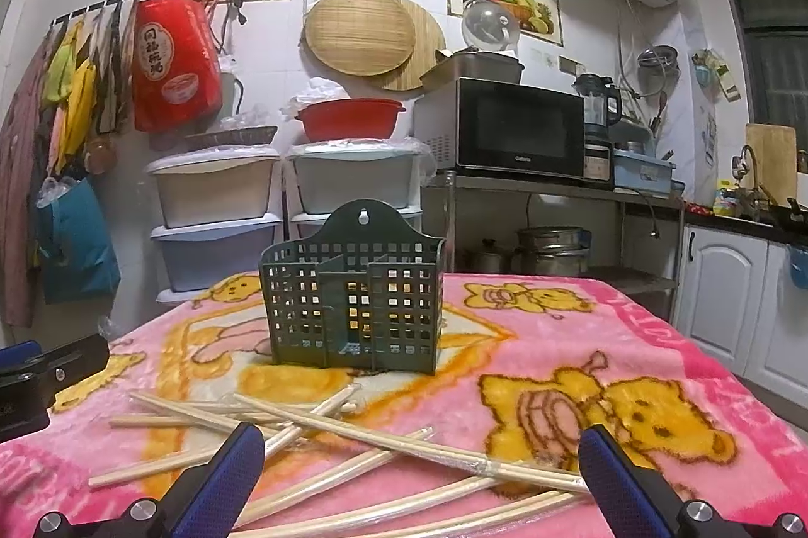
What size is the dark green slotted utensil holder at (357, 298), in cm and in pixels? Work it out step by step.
True size ≈ 17.6 cm
Edges: (347, 368), (353, 201)
Size in pixels = √((353 − 347)² + (368 − 201)²) = 167 px
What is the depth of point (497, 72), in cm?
93.0
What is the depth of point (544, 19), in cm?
127.8
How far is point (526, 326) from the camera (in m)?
0.493
